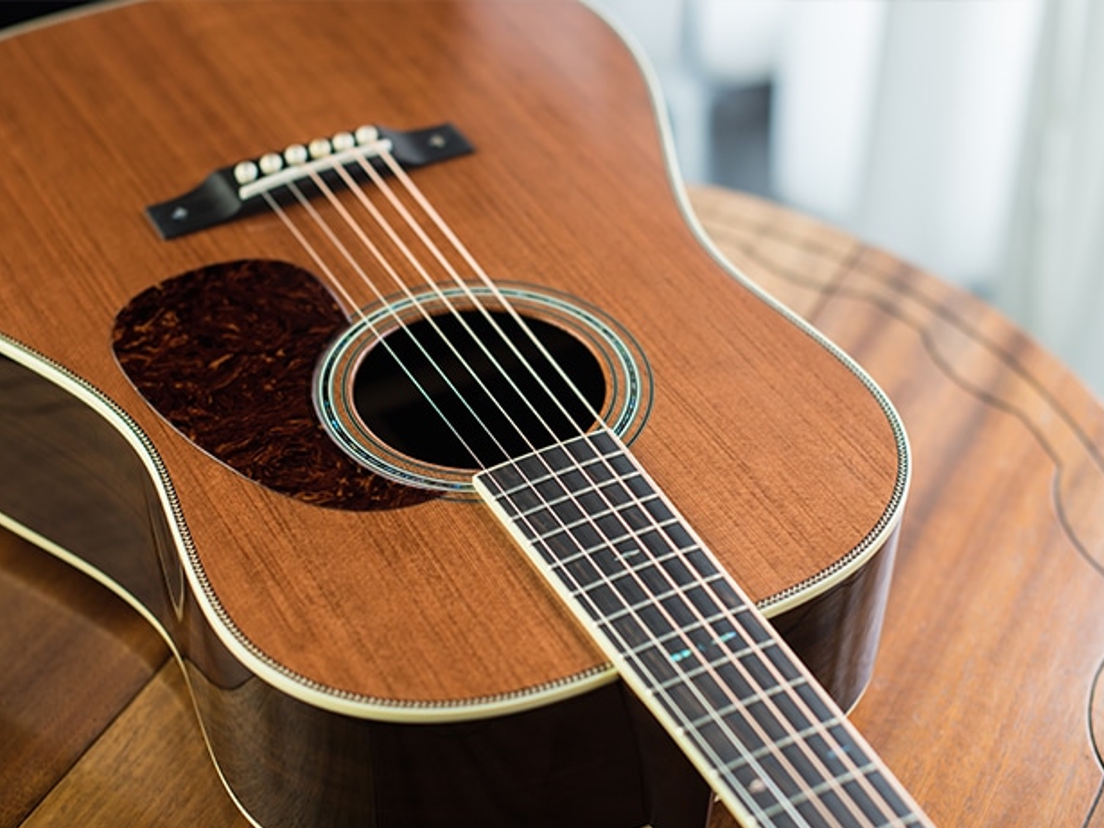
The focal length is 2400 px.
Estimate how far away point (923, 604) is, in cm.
104.9
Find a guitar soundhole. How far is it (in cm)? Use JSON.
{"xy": [476, 379], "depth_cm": 101.1}
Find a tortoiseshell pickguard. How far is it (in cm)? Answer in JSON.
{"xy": [248, 376], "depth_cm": 100.0}
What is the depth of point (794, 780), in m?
0.842
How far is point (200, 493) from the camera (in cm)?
94.8
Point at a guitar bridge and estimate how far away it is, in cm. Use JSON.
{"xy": [300, 171], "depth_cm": 110.0}
